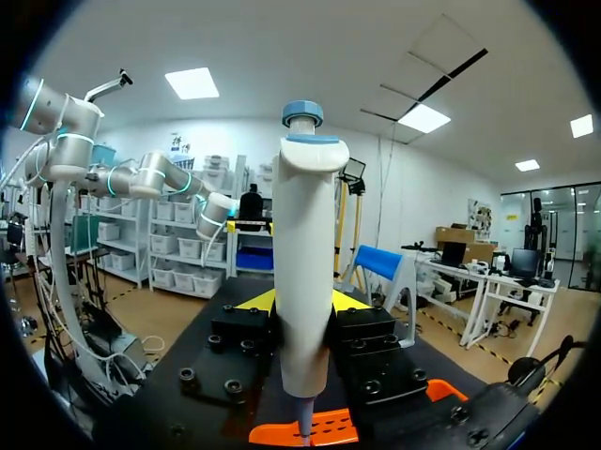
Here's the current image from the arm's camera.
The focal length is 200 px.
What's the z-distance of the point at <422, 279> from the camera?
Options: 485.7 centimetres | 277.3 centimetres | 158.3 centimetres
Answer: 277.3 centimetres
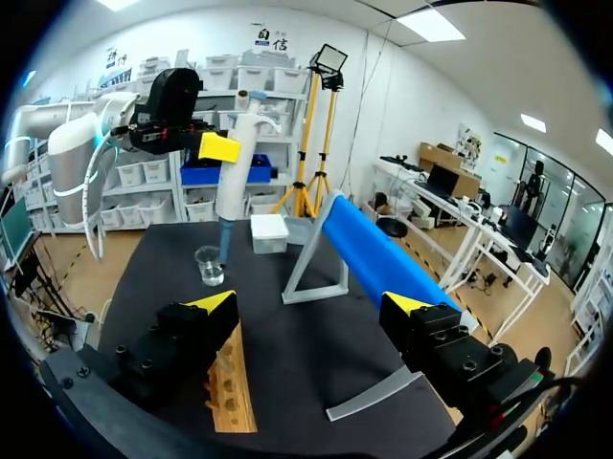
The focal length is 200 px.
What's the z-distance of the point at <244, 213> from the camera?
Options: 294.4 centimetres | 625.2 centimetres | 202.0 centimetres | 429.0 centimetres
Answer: 202.0 centimetres
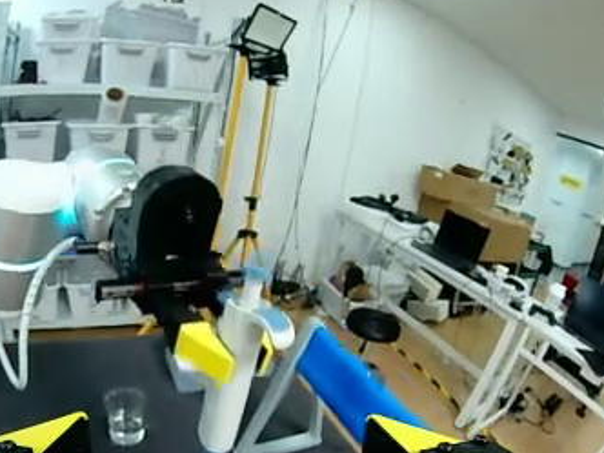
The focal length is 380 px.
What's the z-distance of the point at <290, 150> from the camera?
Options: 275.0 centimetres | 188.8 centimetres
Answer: 275.0 centimetres
